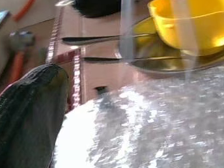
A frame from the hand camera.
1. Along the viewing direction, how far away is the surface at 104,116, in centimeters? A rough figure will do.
approx. 25 cm
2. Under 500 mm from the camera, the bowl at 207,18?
yep
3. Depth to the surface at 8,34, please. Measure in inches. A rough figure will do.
approx. 29 in
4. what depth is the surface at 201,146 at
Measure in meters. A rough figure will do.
approx. 0.18 m
